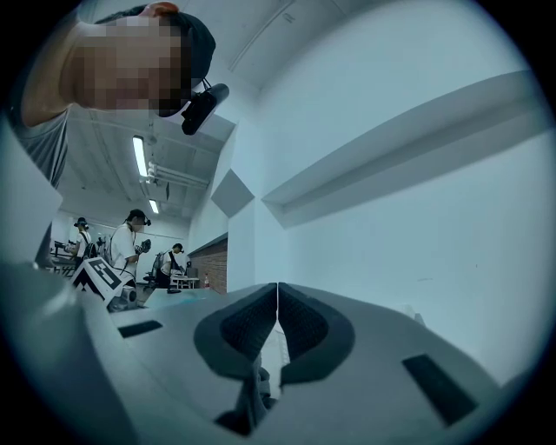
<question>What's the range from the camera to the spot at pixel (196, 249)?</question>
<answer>In this image, the depth of the spot at pixel (196, 249) is roughly 2.55 meters.</answer>
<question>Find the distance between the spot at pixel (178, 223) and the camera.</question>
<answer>The spot at pixel (178, 223) is at a depth of 4.48 meters.</answer>
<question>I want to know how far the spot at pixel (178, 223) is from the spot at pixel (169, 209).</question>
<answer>The distance separating the spot at pixel (178, 223) and the spot at pixel (169, 209) is roughly 0.75 meters.</answer>
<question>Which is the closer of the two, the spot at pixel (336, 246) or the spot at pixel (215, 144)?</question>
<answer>Of the spot at pixel (215, 144) and the spot at pixel (336, 246), the one nearer the lens is the spot at pixel (336, 246).</answer>
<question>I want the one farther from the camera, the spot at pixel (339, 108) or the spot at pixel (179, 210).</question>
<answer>Comparing how far the spot at pixel (339, 108) and the spot at pixel (179, 210) are from the camera, the farther is the spot at pixel (179, 210).</answer>
